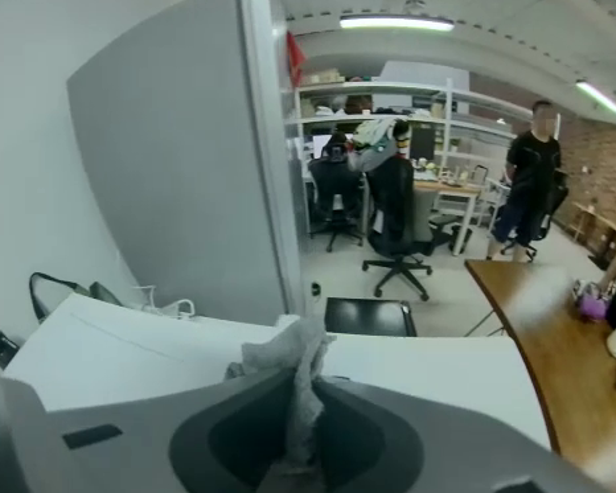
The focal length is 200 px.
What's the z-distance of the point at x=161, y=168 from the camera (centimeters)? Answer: 39.3 cm from the camera.
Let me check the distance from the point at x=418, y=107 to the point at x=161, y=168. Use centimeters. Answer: I'd say 342.8 cm.
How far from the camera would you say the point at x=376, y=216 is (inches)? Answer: About 60.6 in.
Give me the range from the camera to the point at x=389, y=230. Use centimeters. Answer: Somewhere near 141.4 cm.
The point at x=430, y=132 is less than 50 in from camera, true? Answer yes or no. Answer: no
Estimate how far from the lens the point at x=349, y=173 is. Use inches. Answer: It's about 76.1 in away.
